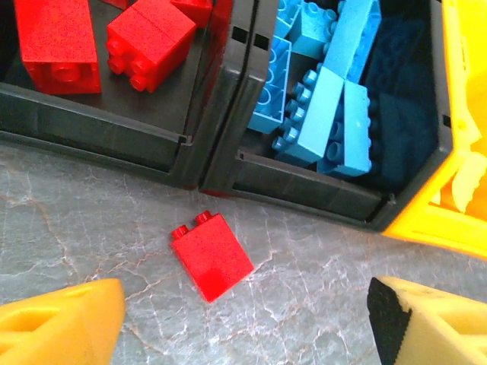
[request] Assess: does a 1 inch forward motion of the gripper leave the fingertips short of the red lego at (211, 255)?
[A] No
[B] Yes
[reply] [B] Yes
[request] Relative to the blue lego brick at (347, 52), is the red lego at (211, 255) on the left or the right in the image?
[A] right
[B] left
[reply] [B] left
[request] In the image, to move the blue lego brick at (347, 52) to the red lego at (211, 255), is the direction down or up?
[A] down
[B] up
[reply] [A] down
